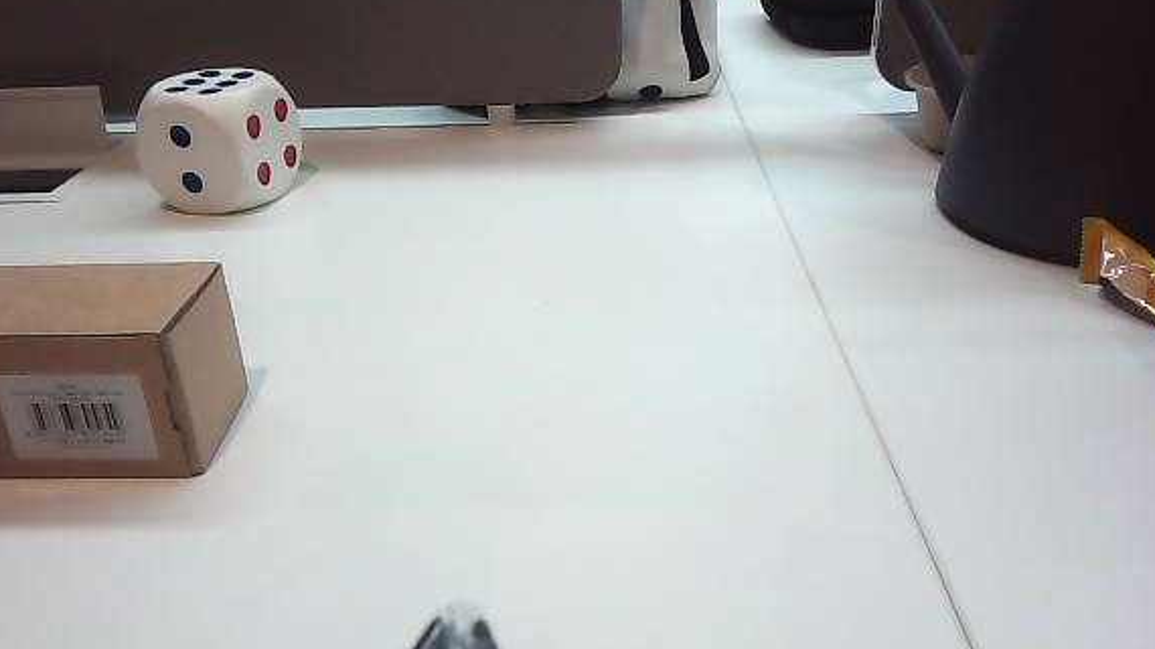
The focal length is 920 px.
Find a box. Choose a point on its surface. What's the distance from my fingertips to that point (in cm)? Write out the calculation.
Where the fingertips would meet: pixel (458, 622), depth ≈ 9.6 cm
Box: pixel (59, 366), depth ≈ 35.5 cm
Ahead = object depth − fingertip depth = 35.5 − 9.6 = 25.9 cm
Right of the fingertips ≈ -17.7 cm
Down from the fingertips ≈ 0.2 cm
Total distance = √(ahead² + right² + down²) = √(25.9² + (-17.7)² + 0.2²) = 31.4 cm
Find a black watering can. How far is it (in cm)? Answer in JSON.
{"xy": [1081, 82], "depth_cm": 47.5}
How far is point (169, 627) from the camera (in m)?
0.305
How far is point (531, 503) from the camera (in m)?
0.352
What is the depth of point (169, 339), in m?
0.351
